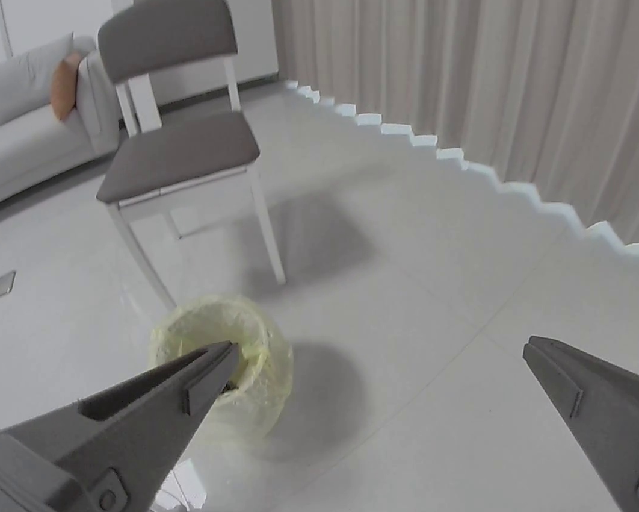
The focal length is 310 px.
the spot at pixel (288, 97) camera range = 226.3 centimeters
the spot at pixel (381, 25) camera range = 135.5 centimeters
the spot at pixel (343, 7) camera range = 147.0 centimeters
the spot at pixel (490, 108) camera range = 108.1 centimeters
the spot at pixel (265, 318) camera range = 61.4 centimeters
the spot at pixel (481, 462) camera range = 56.1 centimeters
